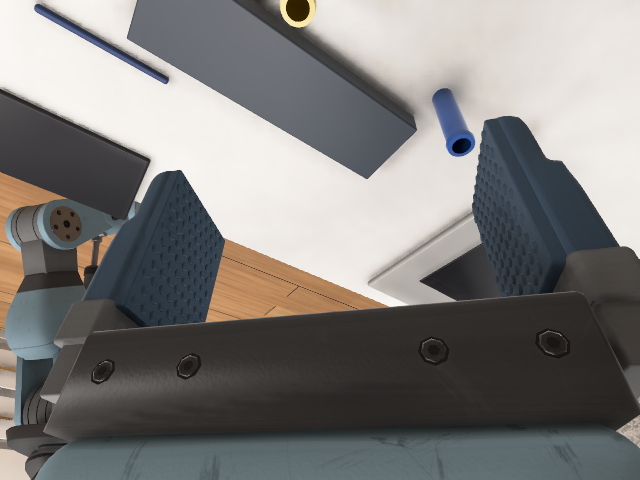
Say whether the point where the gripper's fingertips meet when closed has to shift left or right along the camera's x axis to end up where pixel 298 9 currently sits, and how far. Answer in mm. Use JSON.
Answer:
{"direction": "left", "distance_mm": 22}

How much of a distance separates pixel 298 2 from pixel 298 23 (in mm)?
48

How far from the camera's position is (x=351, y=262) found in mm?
664

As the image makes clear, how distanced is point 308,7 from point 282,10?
3.5 cm

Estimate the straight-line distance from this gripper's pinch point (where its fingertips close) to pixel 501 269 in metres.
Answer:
0.059

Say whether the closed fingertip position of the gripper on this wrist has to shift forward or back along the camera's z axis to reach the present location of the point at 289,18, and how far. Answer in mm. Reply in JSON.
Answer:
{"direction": "forward", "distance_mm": 155}

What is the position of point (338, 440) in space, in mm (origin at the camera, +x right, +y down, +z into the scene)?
(3, 30, 56)

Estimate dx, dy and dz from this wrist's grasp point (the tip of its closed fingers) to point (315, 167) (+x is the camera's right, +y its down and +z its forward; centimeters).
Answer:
(-1.1, -8.1, 37.7)

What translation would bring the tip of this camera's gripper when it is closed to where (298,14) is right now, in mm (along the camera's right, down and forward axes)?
(-22, -164, 171)

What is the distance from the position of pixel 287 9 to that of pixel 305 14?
0.048ft

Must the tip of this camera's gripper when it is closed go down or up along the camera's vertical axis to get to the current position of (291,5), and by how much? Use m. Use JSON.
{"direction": "up", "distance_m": 0.174}

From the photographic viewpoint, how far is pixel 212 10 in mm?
339

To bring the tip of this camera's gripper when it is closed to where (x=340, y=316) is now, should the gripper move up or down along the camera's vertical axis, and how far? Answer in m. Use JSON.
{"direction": "down", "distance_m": 0.031}

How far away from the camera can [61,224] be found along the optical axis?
3.112ft

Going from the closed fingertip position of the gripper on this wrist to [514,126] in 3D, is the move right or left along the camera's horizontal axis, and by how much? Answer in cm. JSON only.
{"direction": "right", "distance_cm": 4.8}

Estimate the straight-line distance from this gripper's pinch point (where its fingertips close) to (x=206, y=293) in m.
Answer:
0.057

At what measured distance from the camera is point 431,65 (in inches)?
15.82

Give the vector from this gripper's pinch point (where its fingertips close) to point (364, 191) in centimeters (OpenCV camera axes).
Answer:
(5.9, -5.2, 40.8)

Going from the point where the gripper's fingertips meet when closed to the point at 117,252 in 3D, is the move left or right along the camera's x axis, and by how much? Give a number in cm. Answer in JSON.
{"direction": "left", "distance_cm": 6.0}

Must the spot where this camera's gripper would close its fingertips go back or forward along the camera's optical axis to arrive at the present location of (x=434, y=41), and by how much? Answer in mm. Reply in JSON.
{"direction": "forward", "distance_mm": 253}
